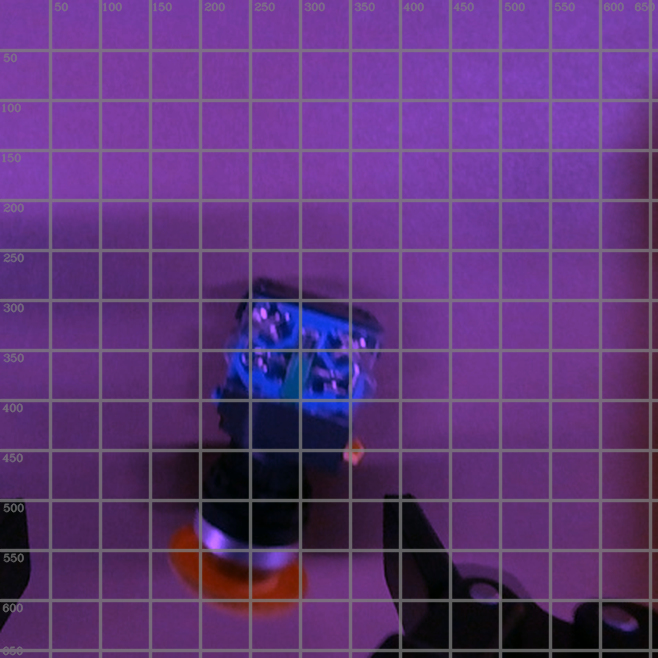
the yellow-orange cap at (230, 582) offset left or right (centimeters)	right 0.7
